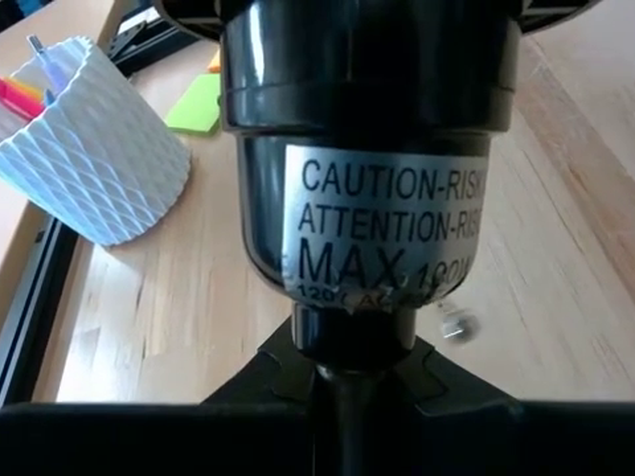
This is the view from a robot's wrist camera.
Is the green note at (189, 107) further away from the camera than the thin stem at (344, 396)?
Answer: Yes
Checking: how far is the socket at (368, 198) from the thin stem at (344, 396)? Answer in a sentence.
Answer: My estimate is 3.3 centimetres.
How distant is the green note at (189, 107) from the spot at (611, 315)? Tell me briefly.
Answer: Roughly 38.6 centimetres in a straight line.
I'd like the distance from the camera to the socket at (368, 198). Tell me briefly.
Answer: Approximately 6.1 centimetres.
